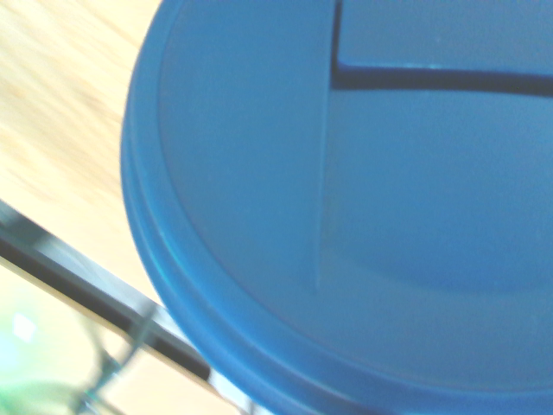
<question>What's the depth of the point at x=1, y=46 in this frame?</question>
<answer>339 mm</answer>
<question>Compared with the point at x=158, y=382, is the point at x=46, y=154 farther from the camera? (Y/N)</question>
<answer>N</answer>
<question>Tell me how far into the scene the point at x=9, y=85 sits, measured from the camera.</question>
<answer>349 mm</answer>
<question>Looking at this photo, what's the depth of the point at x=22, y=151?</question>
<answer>365 mm</answer>
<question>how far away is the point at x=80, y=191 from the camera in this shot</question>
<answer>375 mm</answer>
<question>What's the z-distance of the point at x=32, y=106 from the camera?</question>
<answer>355 mm</answer>
